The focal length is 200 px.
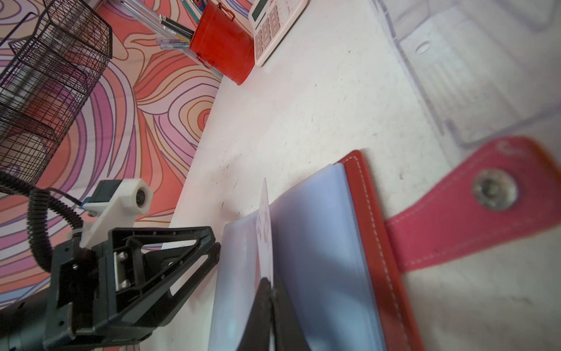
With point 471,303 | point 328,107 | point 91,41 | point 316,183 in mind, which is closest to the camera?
point 471,303

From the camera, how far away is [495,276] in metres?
0.06

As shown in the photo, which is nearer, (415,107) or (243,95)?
(415,107)

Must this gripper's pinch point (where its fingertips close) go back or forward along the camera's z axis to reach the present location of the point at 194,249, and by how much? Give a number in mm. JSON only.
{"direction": "forward", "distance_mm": 74}

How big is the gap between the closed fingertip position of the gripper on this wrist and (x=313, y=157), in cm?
9.3

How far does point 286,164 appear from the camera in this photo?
0.583ft

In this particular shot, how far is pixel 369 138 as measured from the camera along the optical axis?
0.387 ft

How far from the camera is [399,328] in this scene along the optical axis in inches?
2.85

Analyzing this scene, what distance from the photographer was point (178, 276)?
0.15 metres

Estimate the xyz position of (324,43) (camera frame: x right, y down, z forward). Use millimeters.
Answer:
(57, -125, 200)

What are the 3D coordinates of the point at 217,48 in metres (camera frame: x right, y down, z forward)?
(-0.095, -0.222, 0.370)

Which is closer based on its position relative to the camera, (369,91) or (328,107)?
(369,91)

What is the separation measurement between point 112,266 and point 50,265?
0.181ft

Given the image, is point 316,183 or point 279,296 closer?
point 279,296

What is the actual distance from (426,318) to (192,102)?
71.6cm

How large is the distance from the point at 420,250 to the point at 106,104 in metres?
0.69

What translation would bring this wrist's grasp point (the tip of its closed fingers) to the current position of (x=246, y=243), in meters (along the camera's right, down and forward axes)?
(-0.018, 0.003, 0.069)

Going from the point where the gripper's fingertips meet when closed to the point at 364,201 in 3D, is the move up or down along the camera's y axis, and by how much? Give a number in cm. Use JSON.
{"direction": "up", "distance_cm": 3.8}

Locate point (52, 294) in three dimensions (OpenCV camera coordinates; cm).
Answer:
(-13.8, 7.2, 12.5)

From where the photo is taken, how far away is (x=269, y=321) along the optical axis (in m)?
0.07

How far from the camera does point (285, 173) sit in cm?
17.4

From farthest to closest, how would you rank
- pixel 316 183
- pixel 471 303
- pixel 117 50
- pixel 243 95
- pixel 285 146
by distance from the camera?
pixel 117 50, pixel 243 95, pixel 285 146, pixel 316 183, pixel 471 303

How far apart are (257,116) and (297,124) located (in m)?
0.11

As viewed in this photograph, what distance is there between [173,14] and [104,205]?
0.65 metres

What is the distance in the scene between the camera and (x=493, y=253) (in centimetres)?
6.4

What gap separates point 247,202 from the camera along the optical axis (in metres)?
0.21

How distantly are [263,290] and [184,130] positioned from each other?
24.84 inches
